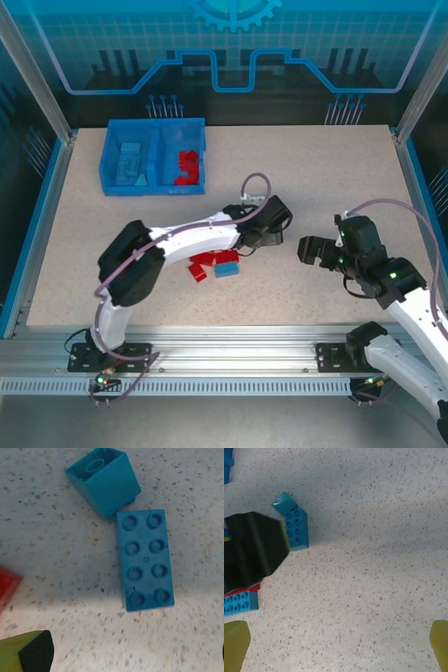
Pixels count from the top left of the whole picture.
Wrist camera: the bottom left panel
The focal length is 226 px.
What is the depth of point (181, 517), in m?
0.168
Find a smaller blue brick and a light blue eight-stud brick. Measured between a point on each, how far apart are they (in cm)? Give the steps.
Smaller blue brick: at (103, 480), depth ~ 13.0 cm
Light blue eight-stud brick: at (145, 560), depth ~ 14.2 cm
Offset across the image ~ 5.3 cm
Depth offset = 14.2 - 13.0 = 1.2 cm
Straight-line distance = sqrt(offset across the image**2 + depth offset**2) = sqrt(5.3**2 + 1.2**2) = 5.4 cm
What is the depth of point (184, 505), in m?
0.169
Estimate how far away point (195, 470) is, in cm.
17.2
